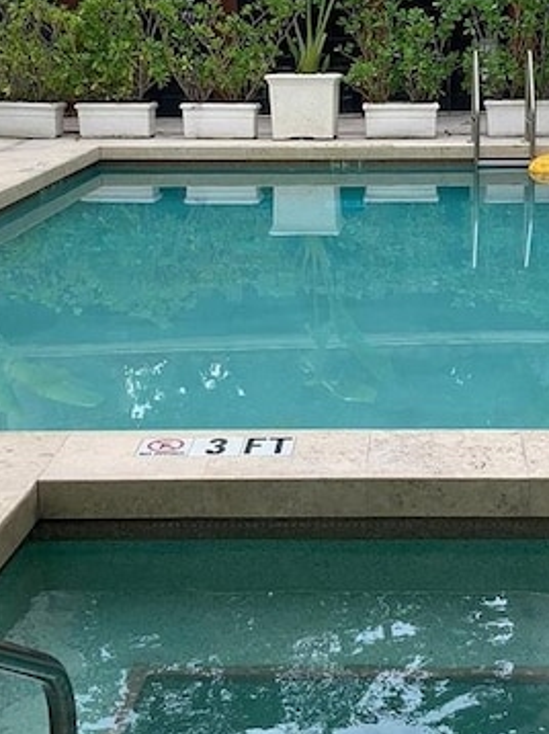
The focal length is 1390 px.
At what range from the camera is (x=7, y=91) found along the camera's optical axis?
16133 mm

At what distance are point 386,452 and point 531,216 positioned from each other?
23.6 feet

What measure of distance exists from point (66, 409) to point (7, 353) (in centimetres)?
122

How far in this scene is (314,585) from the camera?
14.5 ft

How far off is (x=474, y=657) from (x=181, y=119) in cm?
1463

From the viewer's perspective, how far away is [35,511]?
463cm

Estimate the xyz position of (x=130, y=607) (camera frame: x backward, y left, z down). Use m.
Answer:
(-4.30, 0.43, 0.73)

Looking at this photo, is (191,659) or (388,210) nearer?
(191,659)

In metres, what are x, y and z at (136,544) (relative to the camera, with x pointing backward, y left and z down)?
(-4.66, 0.45, 0.58)

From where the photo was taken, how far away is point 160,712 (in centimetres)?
370

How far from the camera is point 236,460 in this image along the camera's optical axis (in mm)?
4727

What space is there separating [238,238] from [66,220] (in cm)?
164

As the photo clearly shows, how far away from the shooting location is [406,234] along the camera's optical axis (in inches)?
430

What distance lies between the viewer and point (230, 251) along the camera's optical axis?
10.4 metres

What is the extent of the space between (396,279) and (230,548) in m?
4.88

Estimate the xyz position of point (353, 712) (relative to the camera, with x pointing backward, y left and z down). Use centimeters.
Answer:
(-366, -21, 89)

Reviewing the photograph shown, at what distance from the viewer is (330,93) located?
50.5ft

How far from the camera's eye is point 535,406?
20.4 ft

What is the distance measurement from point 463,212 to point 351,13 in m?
4.93
